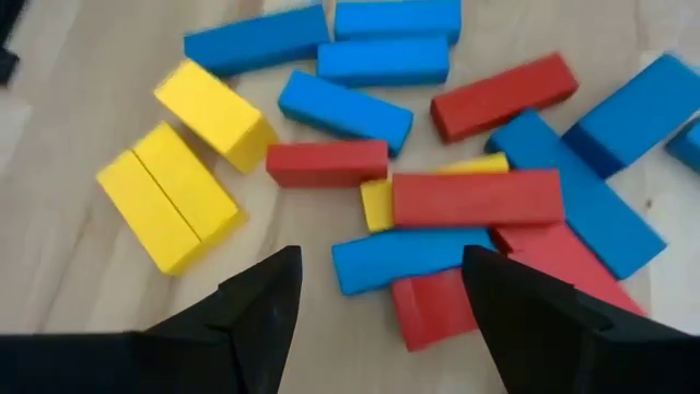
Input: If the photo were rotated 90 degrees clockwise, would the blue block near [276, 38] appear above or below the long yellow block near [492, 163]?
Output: above
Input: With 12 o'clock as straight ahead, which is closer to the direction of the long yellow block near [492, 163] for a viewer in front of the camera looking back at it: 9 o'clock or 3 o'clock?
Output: 9 o'clock
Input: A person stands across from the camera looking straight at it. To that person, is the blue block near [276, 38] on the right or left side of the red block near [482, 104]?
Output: right
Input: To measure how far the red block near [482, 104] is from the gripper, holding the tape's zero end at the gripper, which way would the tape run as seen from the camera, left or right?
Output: right
